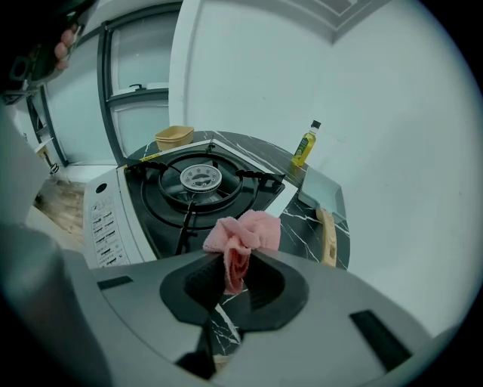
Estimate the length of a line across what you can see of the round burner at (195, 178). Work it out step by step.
Real size ≈ 6.9 cm
Edges: (179, 178), (221, 178)
Apparent size = 221 − 179 = 42 px
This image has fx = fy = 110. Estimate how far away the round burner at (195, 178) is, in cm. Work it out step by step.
Distance from the camera = focal length × real size / apparent size = 110 × 6.9 / 42 = 18.1 cm
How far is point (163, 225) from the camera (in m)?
0.11
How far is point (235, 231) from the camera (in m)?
0.10
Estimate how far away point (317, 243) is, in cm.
22.8
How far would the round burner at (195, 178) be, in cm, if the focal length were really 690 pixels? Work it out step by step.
Distance from the camera = focal length × real size / apparent size = 690 × 6.9 / 42 = 113.4 cm
